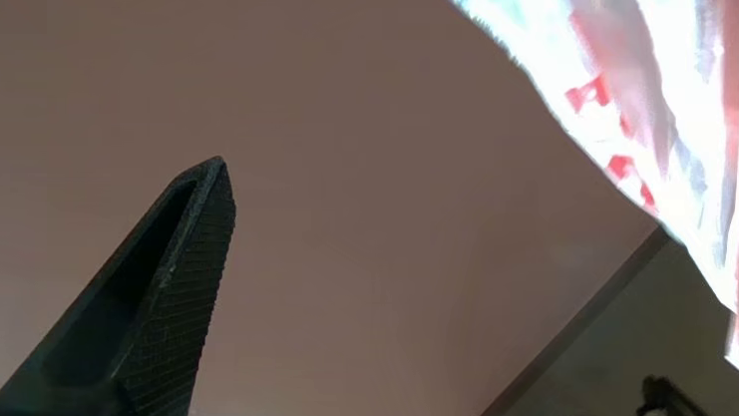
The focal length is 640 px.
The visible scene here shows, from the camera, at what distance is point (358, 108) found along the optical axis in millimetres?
761

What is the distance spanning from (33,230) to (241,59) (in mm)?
324

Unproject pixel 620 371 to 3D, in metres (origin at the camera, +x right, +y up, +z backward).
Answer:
(0.319, -0.207, -0.787)

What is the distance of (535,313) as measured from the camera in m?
0.835

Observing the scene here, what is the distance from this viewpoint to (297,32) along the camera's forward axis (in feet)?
2.428

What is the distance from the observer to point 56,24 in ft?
2.442

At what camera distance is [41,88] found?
0.762 metres

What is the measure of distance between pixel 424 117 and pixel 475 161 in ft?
0.270

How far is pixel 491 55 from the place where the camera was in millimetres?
737

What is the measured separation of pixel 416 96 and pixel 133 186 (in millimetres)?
349

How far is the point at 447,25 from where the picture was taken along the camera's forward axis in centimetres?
73.4

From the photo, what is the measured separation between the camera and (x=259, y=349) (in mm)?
843

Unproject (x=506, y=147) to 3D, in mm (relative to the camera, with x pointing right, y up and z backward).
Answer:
(168, 74, -773)

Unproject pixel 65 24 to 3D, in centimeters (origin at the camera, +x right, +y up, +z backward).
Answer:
(-33.2, 20.2, -74.4)

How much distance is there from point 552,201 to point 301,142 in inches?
12.45

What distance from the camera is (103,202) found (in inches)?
31.23

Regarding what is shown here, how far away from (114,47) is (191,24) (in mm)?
91

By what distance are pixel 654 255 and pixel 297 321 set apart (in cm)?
47.3
